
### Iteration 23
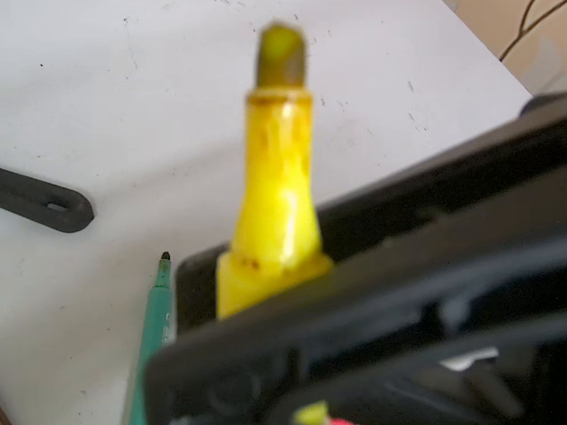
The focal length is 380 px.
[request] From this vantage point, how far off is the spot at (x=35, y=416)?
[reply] That's 18.6cm.
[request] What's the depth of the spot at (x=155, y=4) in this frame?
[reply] Close to 36.3cm.
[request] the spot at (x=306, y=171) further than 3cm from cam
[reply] yes

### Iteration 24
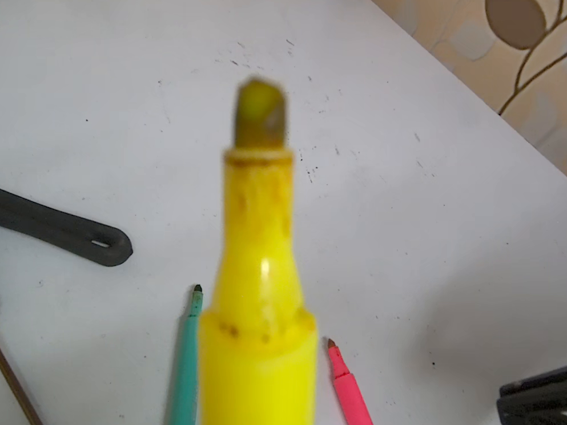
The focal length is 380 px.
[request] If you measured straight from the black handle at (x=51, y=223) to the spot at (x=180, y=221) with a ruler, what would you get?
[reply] Best guess: 9.0cm.
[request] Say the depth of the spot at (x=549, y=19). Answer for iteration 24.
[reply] About 54.3cm.
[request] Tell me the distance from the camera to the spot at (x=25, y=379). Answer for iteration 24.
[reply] 20.2cm from the camera.
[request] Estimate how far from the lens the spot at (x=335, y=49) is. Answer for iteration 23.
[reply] The depth is 41.9cm.
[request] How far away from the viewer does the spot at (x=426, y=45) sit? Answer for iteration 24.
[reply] It's 67.6cm away.
